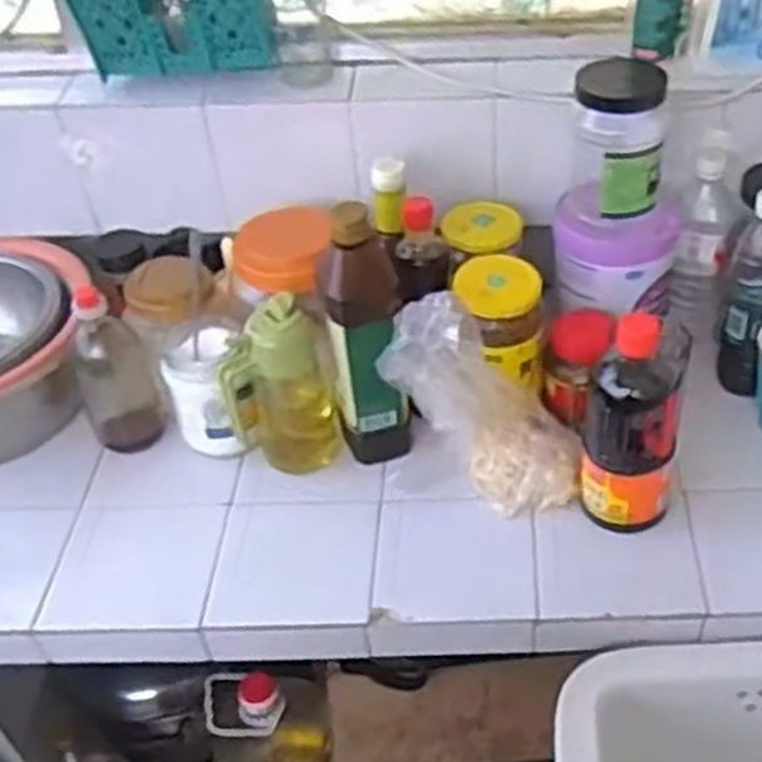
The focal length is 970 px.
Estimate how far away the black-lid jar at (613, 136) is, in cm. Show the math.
Opposite edges: (621, 56), (616, 218)
Actual size ≈ 15.7 cm
Size in the image = sqrt((621 - 616)^2 + (218 - 56)^2) = 162 px
Depth = focal length * actual size / size in the image = 970 * 15.7 / 162 = 94.0 cm
